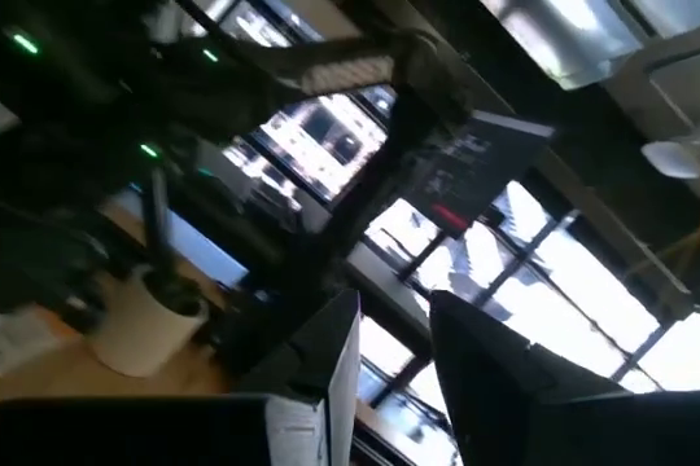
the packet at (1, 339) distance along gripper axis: 16.6 cm
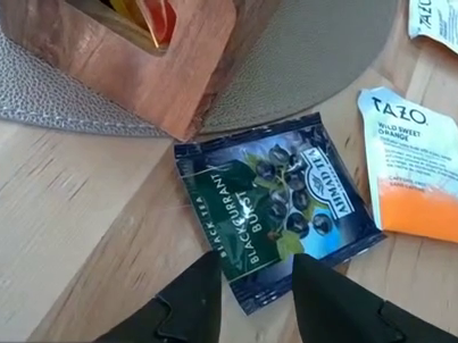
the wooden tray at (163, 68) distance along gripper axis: 2.8 cm
